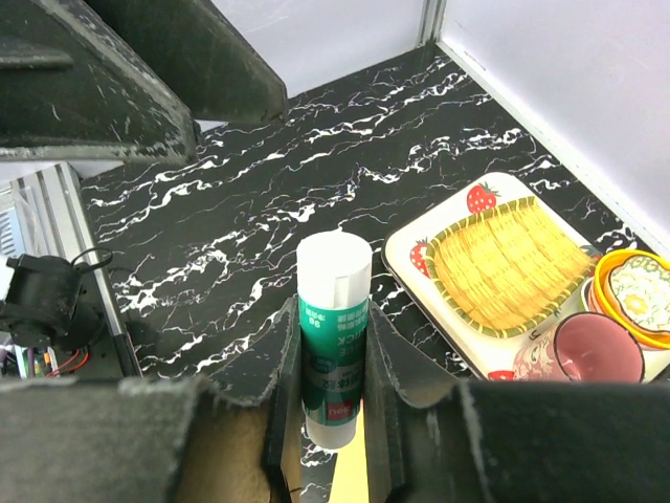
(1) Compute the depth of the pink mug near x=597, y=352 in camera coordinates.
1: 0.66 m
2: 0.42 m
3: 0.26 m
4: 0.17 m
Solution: 2
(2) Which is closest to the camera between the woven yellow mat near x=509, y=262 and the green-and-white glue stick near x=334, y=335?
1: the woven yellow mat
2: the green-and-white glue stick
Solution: 2
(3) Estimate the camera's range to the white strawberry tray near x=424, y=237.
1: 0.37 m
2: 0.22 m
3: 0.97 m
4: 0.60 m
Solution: 4
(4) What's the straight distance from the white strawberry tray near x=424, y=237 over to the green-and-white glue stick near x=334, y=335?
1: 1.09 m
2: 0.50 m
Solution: 2
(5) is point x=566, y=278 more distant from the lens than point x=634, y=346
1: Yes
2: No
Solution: 1
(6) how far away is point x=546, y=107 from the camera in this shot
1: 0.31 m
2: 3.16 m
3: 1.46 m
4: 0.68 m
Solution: 4
